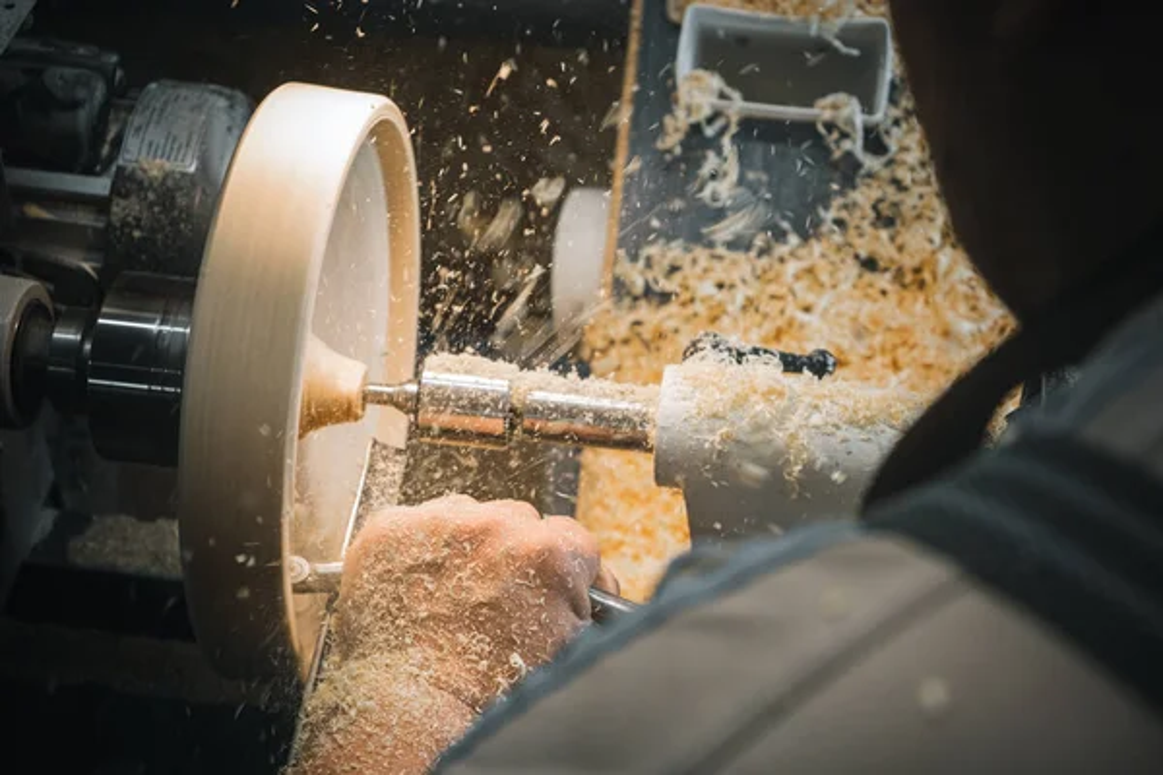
Operator: What depth does the camera see the spinning wooden workpiece @ (260, 351) at? Tell me briefly.
Robot: 734 millimeters from the camera.
Operator: How much length does the spinning wooden workpiece @ (260, 351) have? Tell me briefly.
Robot: 280 millimeters, roughly.
